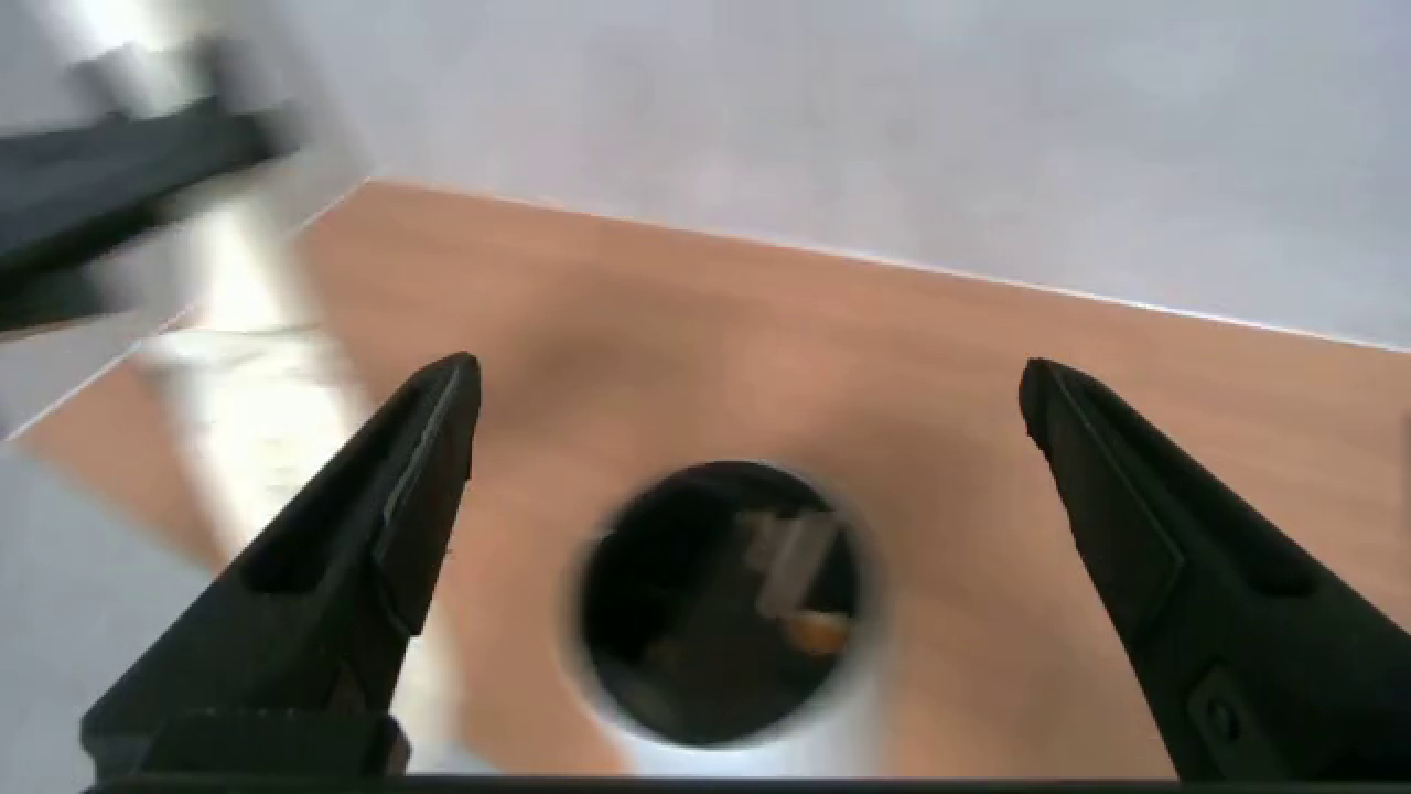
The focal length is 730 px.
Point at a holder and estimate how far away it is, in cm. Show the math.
Pixel: (715, 596)
Opposite edges: (572, 618), (880, 618)
Span in pixels = 880 − 572 = 308 px
True span ≈ 13.9 cm
Distance = focal length × true span ÷ span in pixels = 730 × 13.9 ÷ 308 = 32.9 cm
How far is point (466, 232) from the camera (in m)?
1.001
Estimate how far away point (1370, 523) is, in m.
0.499
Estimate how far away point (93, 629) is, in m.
0.978
